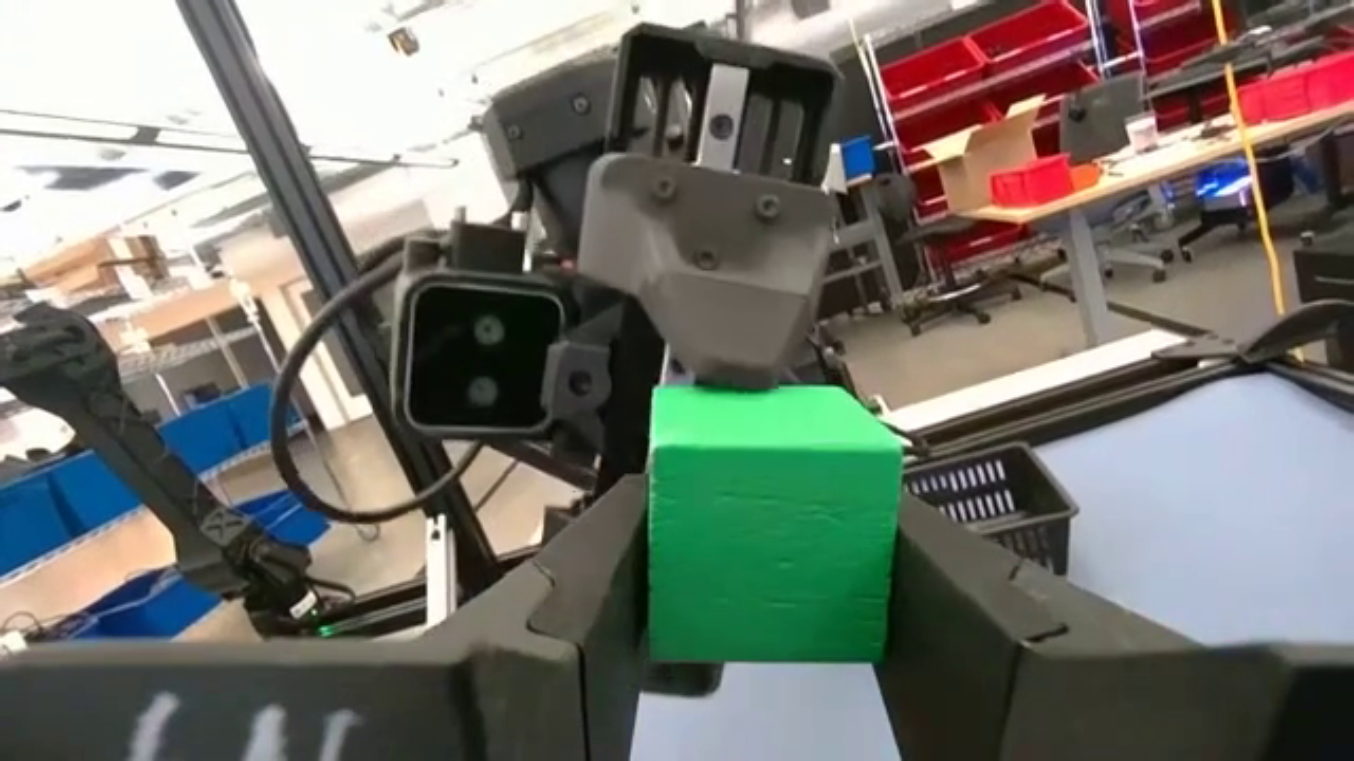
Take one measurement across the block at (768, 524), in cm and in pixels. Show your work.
True size ≈ 3.0 cm
Opposite edges: (650, 524), (895, 524)
Apparent size = 895 - 650 = 245 px
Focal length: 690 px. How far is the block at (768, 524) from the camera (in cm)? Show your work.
Distance from the camera = focal length × true size / apparent size = 690 × 3.0 / 245 = 8.4 cm
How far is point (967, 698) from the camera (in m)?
0.067
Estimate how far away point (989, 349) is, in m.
3.118
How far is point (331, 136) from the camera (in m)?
4.395
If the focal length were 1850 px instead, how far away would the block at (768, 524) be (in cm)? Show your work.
Distance from the camera = focal length × true size / apparent size = 1850 × 3.0 / 245 = 22.7 cm
